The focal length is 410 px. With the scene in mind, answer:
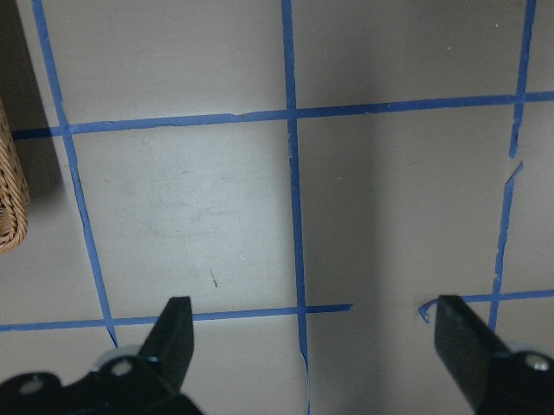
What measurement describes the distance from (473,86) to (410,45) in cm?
7.9

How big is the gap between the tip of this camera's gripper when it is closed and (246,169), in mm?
298

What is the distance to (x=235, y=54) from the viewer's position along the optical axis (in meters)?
0.404

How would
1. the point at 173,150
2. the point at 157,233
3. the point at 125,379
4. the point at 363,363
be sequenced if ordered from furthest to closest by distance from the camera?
the point at 363,363, the point at 157,233, the point at 173,150, the point at 125,379

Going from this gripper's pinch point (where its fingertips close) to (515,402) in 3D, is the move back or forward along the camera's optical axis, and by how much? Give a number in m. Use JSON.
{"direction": "back", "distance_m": 0.080}

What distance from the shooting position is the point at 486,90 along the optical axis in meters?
0.418

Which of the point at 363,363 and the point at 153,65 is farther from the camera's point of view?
the point at 363,363

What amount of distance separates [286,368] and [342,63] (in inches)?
14.95

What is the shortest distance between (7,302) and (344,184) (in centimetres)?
42.9

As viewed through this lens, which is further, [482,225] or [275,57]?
[482,225]

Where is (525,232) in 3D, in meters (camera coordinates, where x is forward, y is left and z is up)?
(0.470, -0.281, -0.030)

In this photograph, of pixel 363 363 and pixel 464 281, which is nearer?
pixel 464 281

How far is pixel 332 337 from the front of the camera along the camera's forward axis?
1.684 feet

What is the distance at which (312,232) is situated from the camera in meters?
0.466

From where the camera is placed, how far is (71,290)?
1.594 feet

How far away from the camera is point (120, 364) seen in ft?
0.323

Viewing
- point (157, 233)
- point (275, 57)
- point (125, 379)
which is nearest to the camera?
point (125, 379)

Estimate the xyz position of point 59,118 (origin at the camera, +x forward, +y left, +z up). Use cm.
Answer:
(42.1, 23.4, 9.2)

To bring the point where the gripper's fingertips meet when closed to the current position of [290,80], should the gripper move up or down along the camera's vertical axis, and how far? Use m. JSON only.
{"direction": "up", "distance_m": 0.166}

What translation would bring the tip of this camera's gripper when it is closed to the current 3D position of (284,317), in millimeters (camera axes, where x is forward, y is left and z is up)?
(343, 11, -100)

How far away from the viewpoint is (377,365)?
1.731 feet

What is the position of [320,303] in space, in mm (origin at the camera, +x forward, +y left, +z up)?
(497, -45, -120)

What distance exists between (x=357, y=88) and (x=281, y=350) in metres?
0.332

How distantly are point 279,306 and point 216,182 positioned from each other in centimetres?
17.2

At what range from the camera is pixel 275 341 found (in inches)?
20.21

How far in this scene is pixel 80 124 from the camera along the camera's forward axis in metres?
0.423

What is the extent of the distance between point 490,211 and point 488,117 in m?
0.108
